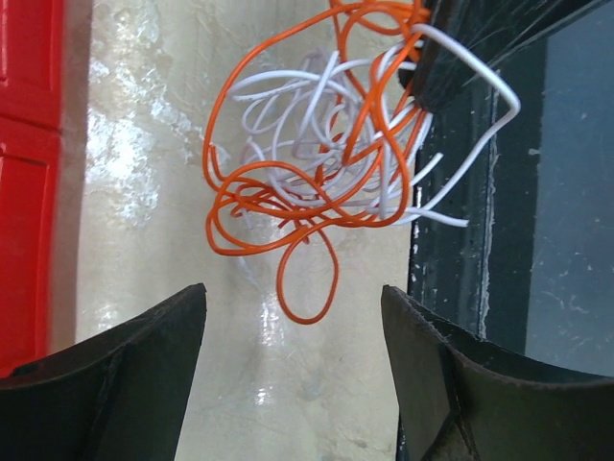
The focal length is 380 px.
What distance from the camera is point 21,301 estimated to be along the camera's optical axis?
165 mm

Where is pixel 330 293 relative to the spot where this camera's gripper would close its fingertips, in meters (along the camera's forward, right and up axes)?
(0.107, 0.020, -0.016)

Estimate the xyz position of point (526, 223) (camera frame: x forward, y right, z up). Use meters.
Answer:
(0.300, 0.172, 0.008)

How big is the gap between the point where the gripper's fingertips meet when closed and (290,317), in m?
0.10

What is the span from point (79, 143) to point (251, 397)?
182 millimetres

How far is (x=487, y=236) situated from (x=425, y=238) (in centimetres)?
5.4

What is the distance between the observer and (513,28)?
0.344ft

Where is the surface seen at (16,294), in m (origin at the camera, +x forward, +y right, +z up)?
(0.164, -0.131, -0.027)

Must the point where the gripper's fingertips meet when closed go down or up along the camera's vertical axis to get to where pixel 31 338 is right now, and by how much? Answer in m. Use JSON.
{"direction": "down", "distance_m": 0.023}

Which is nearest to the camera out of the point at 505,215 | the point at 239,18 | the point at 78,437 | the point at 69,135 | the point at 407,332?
the point at 78,437

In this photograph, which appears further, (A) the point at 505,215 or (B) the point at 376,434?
(A) the point at 505,215

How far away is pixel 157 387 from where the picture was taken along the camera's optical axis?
100 millimetres

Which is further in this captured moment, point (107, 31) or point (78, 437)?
point (107, 31)

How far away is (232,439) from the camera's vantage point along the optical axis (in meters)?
0.24

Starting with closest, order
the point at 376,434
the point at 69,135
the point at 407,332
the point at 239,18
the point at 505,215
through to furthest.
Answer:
1. the point at 407,332
2. the point at 69,135
3. the point at 239,18
4. the point at 376,434
5. the point at 505,215

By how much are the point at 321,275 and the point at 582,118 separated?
26.5 centimetres

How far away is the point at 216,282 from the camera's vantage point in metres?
0.23

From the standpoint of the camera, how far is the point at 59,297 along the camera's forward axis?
20.3 cm

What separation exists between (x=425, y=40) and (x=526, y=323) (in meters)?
0.28

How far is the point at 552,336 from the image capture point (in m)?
0.31

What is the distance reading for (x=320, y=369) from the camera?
0.25 m

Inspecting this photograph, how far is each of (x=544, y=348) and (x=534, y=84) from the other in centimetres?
21.7

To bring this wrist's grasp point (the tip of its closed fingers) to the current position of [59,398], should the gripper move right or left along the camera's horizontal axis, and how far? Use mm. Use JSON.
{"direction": "left", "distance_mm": 34}

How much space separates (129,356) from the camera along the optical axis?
0.278ft

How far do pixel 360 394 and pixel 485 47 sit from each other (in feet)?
0.76

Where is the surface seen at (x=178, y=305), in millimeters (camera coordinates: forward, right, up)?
(118, -43, -23)

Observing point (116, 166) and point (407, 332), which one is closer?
point (407, 332)
